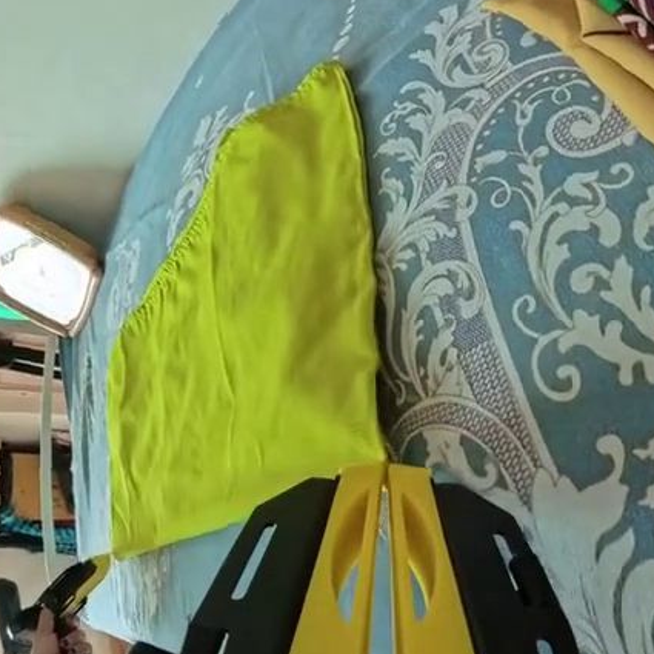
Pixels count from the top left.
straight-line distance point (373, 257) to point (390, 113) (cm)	11.2
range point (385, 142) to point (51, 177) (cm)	104.7
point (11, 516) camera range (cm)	206.0
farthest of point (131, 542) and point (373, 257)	point (131, 542)
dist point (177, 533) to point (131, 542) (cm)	20.4
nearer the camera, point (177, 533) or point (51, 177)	point (177, 533)
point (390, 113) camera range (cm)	29.6
